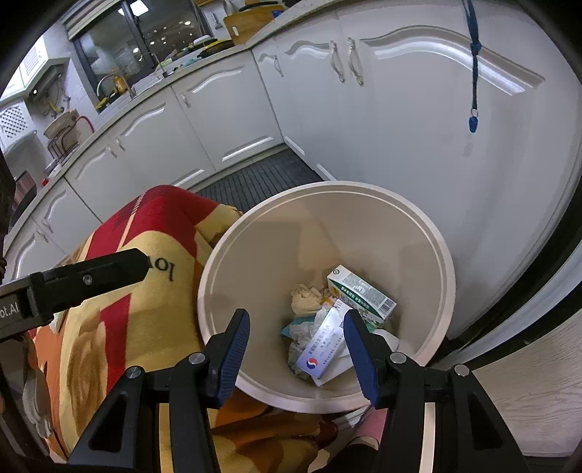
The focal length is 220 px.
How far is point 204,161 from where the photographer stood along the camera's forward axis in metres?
1.203

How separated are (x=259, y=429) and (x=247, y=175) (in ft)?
4.208

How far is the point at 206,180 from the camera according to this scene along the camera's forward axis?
4.268 ft

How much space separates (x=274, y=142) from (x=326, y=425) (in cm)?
141.2

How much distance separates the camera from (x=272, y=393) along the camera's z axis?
153 millimetres

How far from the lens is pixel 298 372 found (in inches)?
13.49

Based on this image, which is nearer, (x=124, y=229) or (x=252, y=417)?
(x=252, y=417)

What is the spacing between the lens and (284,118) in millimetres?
991

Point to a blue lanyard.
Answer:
[473,72]

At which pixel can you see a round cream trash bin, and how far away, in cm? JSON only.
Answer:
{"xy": [429, 232], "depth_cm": 20.1}

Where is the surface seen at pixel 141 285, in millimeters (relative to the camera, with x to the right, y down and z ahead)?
(-140, 25, 173)

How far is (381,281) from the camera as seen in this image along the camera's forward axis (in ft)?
1.132

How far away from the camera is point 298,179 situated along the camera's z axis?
107.7 centimetres

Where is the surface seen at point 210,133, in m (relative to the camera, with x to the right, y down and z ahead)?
(-0.477, -0.721, 1.089)

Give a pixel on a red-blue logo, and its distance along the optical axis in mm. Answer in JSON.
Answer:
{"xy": [311, 363], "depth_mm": 323}

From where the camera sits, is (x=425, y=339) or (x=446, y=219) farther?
(x=446, y=219)

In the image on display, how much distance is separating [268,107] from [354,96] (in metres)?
0.919

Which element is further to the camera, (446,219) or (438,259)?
(446,219)

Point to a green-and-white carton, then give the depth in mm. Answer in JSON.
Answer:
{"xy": [360, 291], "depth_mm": 340}

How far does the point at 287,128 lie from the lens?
1060 mm

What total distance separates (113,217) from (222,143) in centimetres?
105.9
